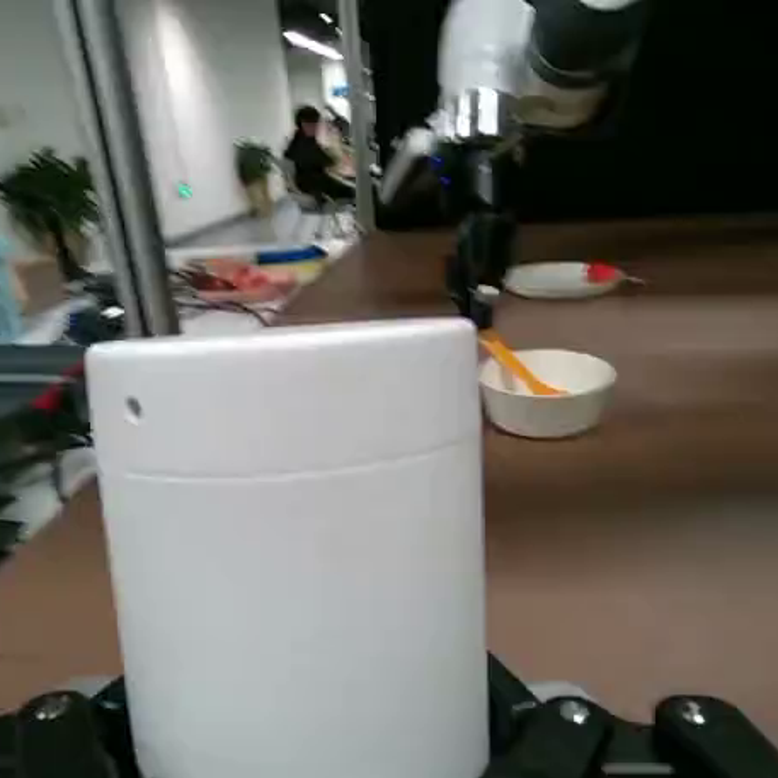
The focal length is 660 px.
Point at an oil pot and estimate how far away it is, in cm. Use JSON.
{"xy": [293, 562], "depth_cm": 8.1}
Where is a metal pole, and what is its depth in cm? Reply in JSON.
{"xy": [118, 169], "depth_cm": 56.9}
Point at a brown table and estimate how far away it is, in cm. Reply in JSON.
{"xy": [744, 494], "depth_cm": 46.4}
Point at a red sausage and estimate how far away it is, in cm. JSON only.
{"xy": [601, 269], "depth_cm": 104.9}
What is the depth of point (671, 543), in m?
0.421
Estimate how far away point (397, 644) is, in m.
0.086
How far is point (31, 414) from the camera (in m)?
0.616
